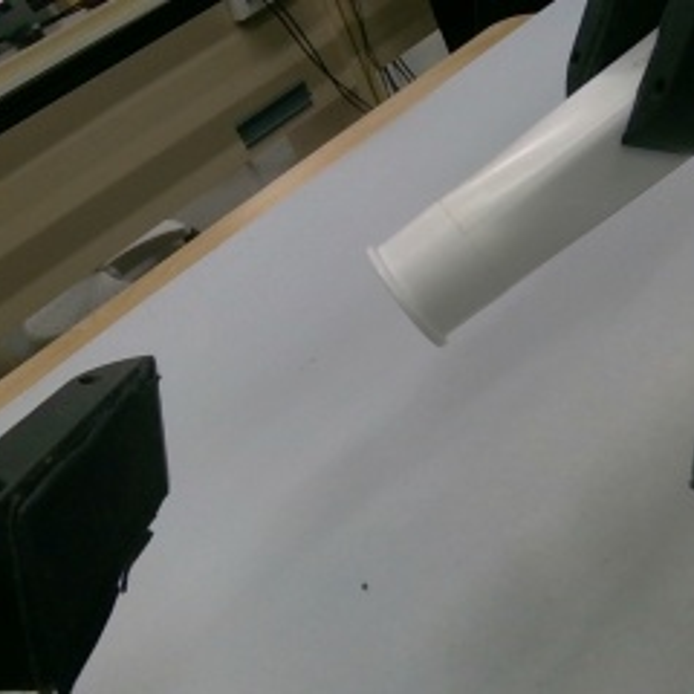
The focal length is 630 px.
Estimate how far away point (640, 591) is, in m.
0.16
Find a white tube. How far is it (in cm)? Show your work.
Position in the image: (568, 177)
Opposite edges: (511, 148), (577, 236)
Apparent span = √((577 - 511)² + (236 - 148)²) = 110 px
Physical span ≈ 2.2 cm
Depth = focal length × physical span / apparent span = 630 × 2.2 / 110 = 12.6 cm
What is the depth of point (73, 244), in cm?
133.1
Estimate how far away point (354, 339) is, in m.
0.29
